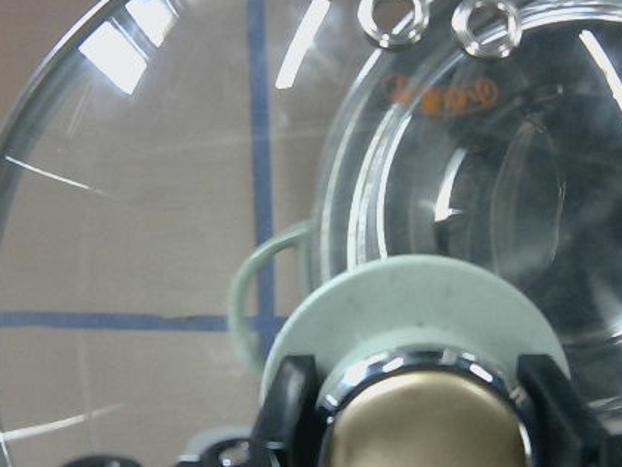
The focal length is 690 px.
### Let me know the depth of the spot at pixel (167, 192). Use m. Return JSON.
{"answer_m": 0.388}

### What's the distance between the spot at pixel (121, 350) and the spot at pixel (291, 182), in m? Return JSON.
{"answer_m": 0.141}

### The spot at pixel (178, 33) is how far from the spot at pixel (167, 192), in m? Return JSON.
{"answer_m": 0.184}

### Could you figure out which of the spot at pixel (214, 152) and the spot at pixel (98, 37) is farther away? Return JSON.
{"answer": "spot at pixel (214, 152)"}

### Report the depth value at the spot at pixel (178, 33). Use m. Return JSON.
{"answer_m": 0.213}

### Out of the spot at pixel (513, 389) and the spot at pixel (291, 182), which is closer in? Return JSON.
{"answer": "spot at pixel (513, 389)"}

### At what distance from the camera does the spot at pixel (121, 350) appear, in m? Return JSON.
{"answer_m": 0.417}

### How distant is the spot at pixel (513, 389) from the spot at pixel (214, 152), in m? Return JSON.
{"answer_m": 0.273}

